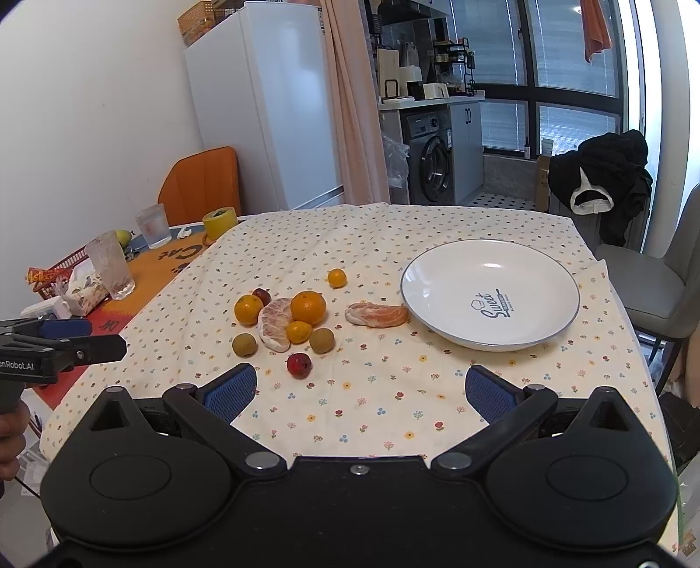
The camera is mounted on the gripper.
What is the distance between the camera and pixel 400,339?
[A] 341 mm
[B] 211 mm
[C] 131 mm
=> A
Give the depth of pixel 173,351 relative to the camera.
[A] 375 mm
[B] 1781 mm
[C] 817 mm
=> A
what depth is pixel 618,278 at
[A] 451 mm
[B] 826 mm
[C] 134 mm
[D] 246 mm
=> B
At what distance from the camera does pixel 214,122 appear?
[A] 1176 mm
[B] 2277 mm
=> A
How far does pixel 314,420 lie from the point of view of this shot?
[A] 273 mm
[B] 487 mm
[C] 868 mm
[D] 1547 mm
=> A
